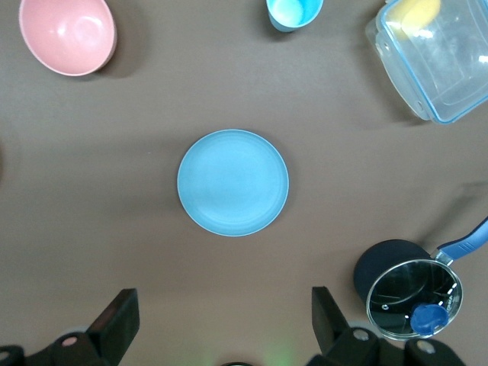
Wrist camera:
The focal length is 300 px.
Query: Are my finger tips less than 80 cm off from the blue plate near 232,174?
Result: Yes.
